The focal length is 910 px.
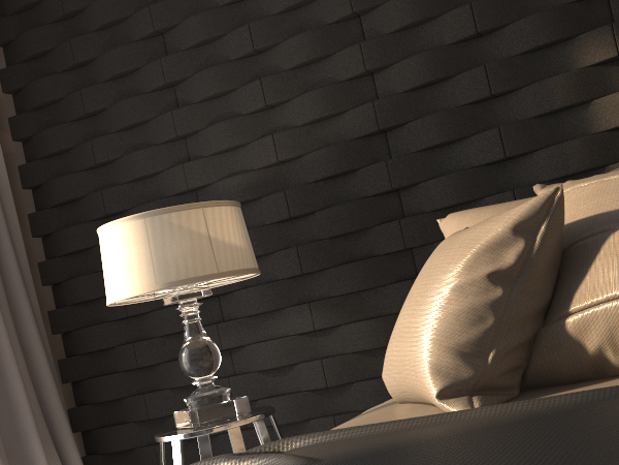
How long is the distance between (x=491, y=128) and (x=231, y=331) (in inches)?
47.0

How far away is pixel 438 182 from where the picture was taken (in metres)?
2.88

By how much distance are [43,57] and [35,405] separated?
137 centimetres

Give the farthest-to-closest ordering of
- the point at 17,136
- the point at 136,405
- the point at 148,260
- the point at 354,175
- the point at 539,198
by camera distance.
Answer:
the point at 17,136
the point at 136,405
the point at 354,175
the point at 148,260
the point at 539,198

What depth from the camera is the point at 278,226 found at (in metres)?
3.22

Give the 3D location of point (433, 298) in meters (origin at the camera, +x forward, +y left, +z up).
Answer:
(1.75, -0.24, -0.13)

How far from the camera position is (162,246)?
8.53ft

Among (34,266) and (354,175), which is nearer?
(354,175)

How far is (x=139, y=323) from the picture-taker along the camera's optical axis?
3.57 m

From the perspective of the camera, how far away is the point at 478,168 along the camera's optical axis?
9.28 ft

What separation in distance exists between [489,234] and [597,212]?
226 mm

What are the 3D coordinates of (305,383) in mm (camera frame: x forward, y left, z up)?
(3169, 11, -527)

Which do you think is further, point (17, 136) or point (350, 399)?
point (17, 136)

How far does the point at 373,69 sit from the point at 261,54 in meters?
0.46

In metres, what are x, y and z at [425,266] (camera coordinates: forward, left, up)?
(1.91, -0.25, -0.07)

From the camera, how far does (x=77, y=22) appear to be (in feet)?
12.0

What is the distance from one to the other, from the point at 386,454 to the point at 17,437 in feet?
8.19

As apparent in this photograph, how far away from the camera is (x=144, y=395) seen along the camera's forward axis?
11.5 feet

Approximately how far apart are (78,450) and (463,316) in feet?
8.41

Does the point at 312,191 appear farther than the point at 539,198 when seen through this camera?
Yes

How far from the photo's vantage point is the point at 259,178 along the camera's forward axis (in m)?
3.24

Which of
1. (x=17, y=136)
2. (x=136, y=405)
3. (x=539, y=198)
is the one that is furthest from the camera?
(x=17, y=136)

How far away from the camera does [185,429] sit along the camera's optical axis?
2.71 meters
